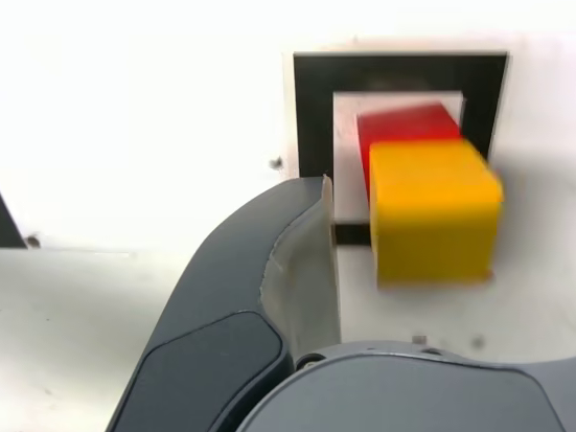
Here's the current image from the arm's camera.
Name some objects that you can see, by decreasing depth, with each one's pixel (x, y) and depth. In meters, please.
- red cube: [427, 121], 0.182 m
- yellow cube: [435, 206], 0.133 m

